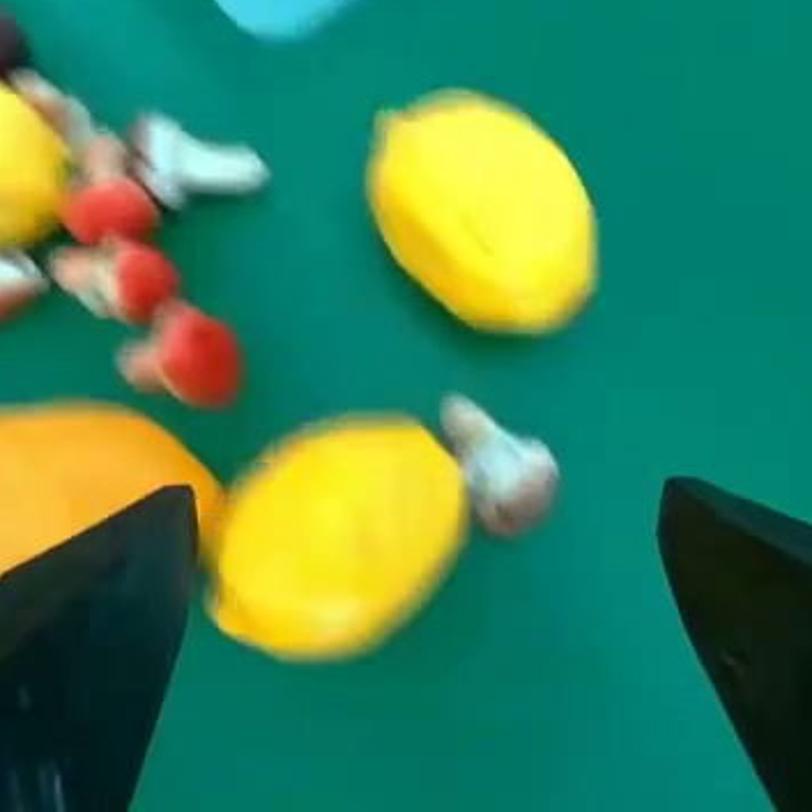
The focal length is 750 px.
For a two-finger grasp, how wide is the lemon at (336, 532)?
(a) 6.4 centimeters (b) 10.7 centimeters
a
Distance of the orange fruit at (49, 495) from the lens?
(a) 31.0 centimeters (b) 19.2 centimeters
b
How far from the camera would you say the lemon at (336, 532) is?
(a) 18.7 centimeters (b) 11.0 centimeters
a
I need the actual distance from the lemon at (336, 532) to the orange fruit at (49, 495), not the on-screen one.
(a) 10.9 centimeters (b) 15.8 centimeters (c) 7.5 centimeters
c
